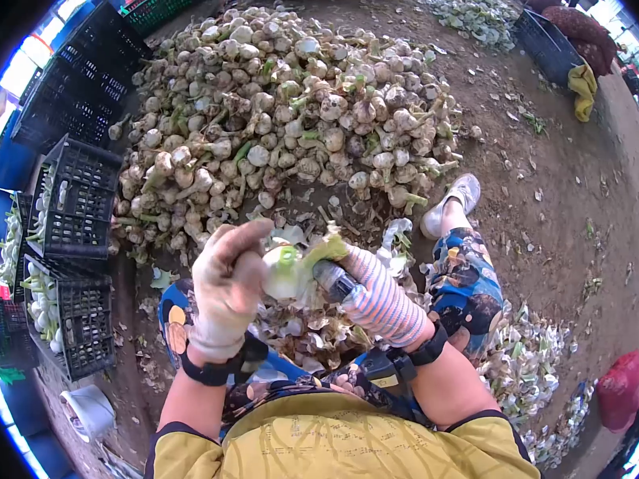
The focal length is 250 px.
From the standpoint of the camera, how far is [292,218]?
624mm

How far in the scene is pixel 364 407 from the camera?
283 millimetres

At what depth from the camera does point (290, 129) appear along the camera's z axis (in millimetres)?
548

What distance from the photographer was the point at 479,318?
10.02 inches

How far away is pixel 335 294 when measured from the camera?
212mm

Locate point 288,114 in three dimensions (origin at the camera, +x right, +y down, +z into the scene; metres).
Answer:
(-0.077, -0.295, 0.524)

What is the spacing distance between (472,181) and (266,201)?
565 mm

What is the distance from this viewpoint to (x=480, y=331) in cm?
25.1

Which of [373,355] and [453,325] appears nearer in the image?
[373,355]

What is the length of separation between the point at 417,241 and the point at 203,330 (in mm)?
567

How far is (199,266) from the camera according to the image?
0.675 feet

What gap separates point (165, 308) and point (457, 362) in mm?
466

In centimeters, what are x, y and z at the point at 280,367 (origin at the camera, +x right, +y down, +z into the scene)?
(-6.8, 21.4, 36.8)

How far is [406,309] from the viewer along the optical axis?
0.216 metres

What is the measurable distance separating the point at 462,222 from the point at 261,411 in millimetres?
538

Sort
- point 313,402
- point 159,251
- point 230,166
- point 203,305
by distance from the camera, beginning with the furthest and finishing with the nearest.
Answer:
point 159,251 > point 230,166 > point 313,402 > point 203,305

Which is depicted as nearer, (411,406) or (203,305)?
(203,305)

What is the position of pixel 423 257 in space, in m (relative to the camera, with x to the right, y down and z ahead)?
(0.278, 0.048, 0.617)

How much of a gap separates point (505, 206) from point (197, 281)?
833mm

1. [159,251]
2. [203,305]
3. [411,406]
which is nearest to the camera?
[203,305]

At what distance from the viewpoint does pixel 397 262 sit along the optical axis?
0.593 m

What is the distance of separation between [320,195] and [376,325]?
466 millimetres

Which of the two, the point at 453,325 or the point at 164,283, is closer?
the point at 453,325
